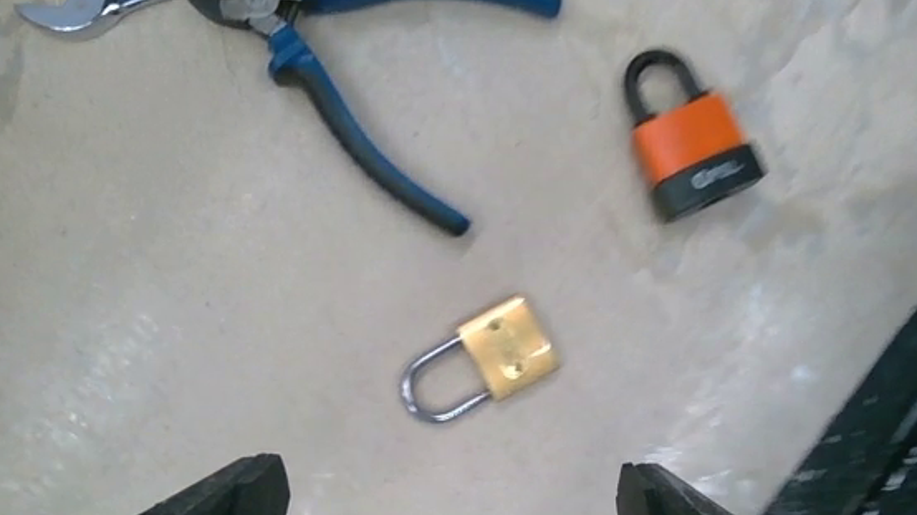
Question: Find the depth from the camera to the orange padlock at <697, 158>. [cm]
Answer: Estimated at 29.5 cm.

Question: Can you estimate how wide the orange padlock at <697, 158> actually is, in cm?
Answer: Close to 4.4 cm.

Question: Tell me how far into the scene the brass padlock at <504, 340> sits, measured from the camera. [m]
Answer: Somewhere near 0.301 m.

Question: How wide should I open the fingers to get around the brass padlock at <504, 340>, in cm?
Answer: I'd say 3.2 cm.

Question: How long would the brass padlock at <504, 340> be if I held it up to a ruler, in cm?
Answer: 6.7 cm or so.

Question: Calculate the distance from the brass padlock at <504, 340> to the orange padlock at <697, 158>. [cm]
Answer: 11.1 cm or so.

